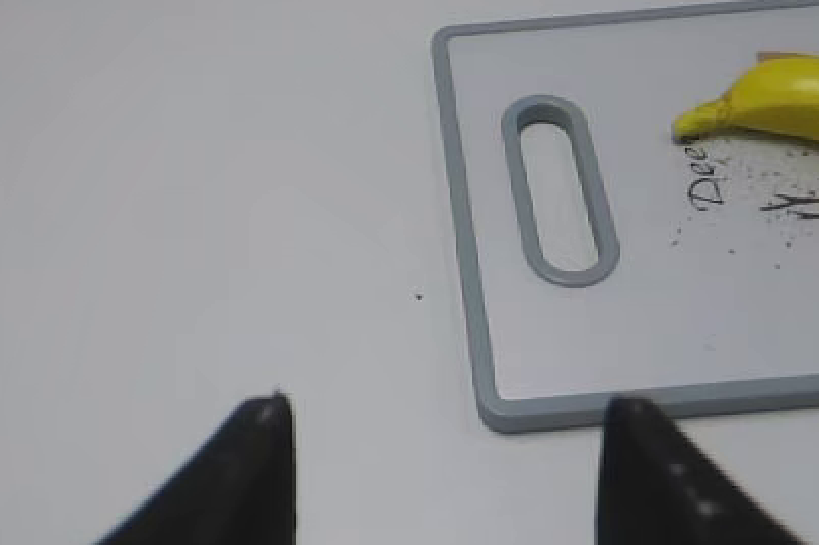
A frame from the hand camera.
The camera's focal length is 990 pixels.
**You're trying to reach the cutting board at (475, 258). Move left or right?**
Right

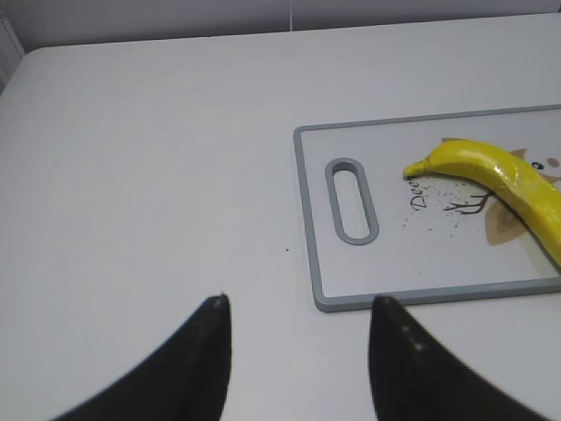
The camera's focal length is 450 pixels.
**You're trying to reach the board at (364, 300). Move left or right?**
Right

